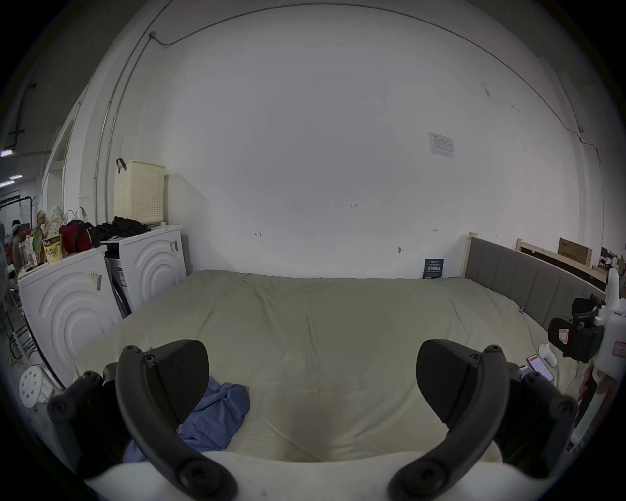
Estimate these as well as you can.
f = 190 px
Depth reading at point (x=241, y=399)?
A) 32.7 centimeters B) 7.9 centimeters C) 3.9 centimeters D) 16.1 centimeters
A
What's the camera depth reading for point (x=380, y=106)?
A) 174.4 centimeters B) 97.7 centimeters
B
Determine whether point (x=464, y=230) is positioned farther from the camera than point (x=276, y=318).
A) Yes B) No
A
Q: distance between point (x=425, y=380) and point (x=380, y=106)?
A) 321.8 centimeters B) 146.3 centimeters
B
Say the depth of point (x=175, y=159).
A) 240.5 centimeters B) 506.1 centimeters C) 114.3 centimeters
C
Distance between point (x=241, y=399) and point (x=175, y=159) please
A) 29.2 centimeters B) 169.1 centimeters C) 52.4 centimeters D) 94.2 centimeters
B
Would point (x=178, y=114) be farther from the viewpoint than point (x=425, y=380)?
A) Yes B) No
A
